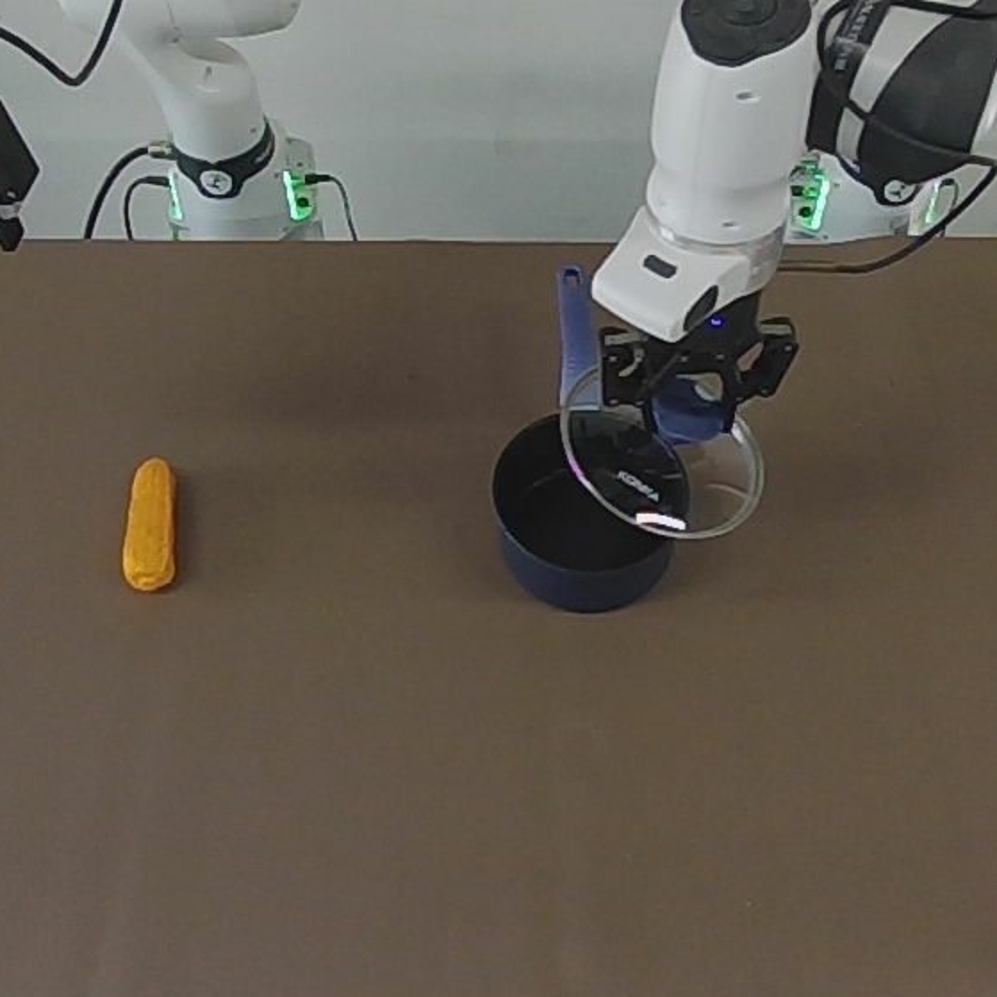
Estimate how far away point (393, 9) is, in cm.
170.7
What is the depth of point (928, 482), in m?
1.051
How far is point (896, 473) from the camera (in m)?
1.060
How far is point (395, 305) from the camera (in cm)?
118.5
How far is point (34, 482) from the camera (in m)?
1.043
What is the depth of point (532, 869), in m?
0.840
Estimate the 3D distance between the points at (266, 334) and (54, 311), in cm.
23.3
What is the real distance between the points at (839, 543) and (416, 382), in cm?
44.6
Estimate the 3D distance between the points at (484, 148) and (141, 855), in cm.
139.7
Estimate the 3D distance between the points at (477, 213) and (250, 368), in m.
1.004
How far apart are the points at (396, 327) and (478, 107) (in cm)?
82.2
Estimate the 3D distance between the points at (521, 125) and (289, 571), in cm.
114.7
